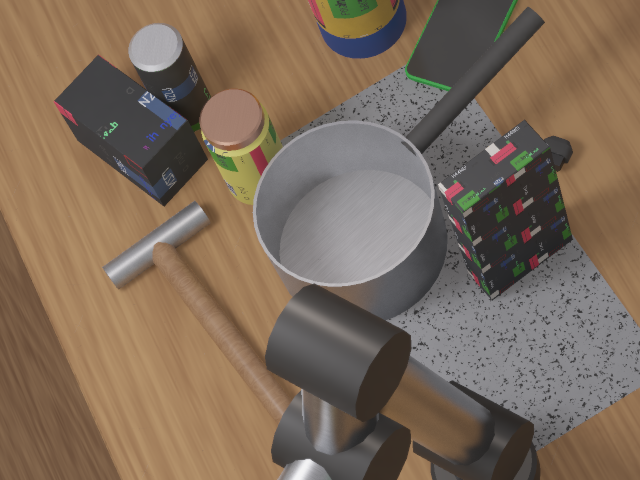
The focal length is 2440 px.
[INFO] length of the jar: 0.1m
